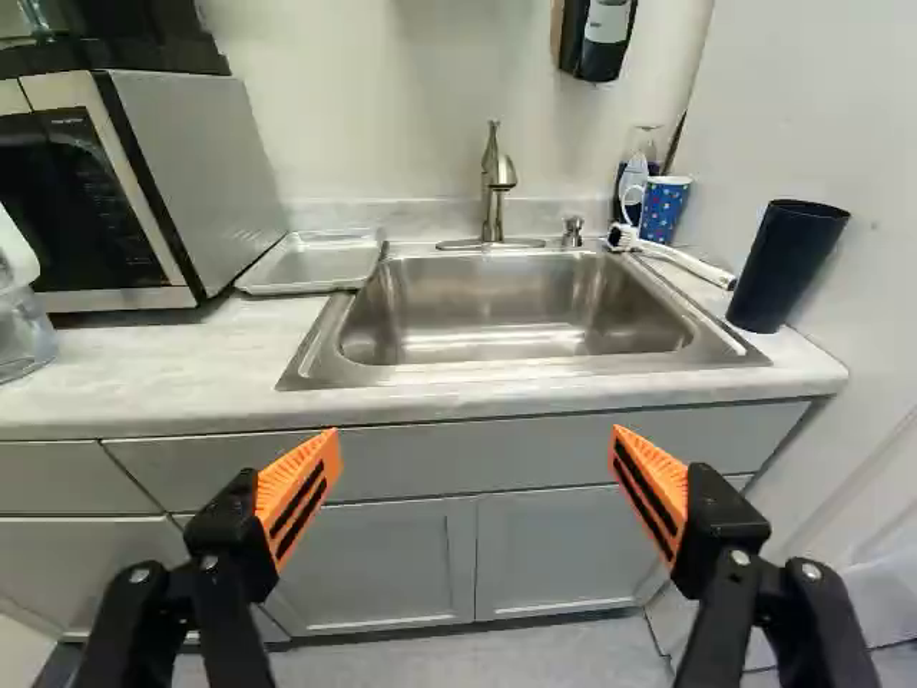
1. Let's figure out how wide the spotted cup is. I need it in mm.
81 millimeters
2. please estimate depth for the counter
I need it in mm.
425 millimeters
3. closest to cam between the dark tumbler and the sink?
the dark tumbler
